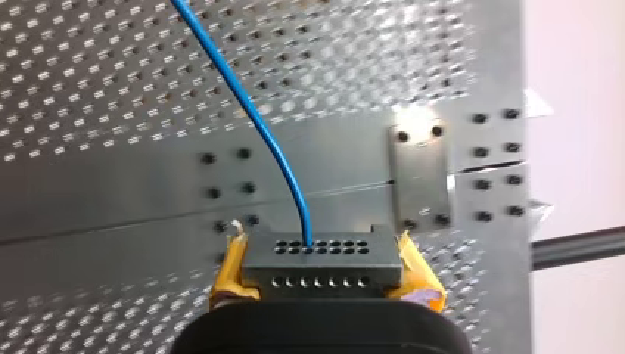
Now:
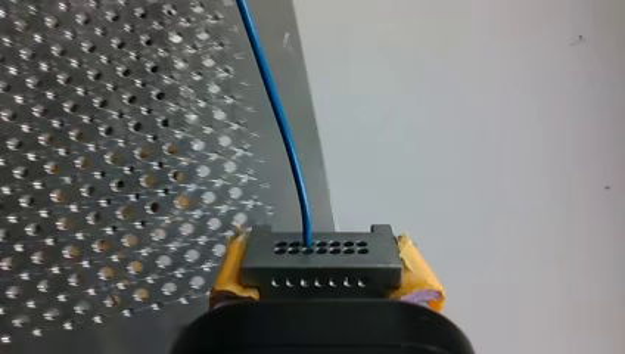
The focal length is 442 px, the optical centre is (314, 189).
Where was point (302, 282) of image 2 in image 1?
moved
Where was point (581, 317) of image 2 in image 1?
out of view
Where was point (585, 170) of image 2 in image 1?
out of view
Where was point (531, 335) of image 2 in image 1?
out of view
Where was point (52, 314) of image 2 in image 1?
[285, 108]
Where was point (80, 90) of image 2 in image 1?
out of view
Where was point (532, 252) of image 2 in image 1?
out of view
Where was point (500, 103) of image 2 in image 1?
out of view
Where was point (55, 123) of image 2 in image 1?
out of view
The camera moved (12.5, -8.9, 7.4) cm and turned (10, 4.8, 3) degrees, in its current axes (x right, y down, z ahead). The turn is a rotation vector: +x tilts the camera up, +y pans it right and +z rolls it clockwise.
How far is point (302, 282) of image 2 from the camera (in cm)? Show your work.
In image 1: it moved, so can't triangulate
Depth by eye ~ 11.2 cm
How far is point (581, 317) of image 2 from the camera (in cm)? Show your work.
In image 1: out of view, so can't triangulate
Depth by eye ~ 42.2 cm
